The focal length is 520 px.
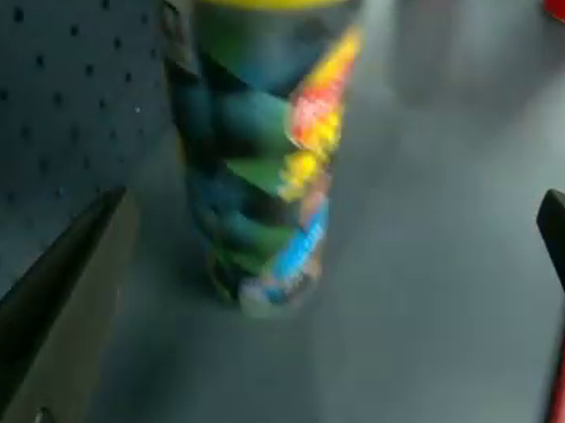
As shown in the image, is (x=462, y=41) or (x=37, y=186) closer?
(x=37, y=186)

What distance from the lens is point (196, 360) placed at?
283mm

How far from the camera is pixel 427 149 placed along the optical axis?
1.205ft

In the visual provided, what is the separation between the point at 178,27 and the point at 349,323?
0.20 m

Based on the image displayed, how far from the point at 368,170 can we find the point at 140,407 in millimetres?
206

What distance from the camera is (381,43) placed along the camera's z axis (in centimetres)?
43.8

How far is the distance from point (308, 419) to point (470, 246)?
5.72 inches

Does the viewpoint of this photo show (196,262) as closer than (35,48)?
No

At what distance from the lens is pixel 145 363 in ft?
0.93

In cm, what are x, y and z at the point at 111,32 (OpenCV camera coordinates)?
(-9.3, -9.8, 29.1)

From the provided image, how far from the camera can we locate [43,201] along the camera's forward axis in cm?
28.8

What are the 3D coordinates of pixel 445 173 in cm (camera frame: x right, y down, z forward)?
(11.2, -2.6, 35.4)

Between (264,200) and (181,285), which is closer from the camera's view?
(264,200)

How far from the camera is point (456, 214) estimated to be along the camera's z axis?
0.33m

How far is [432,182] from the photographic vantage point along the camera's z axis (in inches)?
13.77

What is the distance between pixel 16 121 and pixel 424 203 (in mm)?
240

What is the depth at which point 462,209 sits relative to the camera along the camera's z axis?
33.6cm
